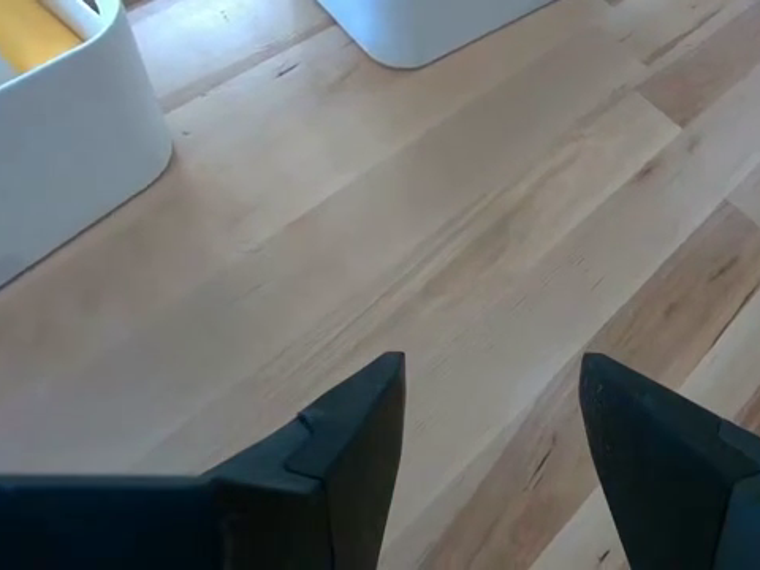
jaw alignment to the white bin at column 59, row 149 (millimeters; positive means right and up): [-157, 40]
gripper advance to level with the white bin at column 59, row 149 (millimeters): 97
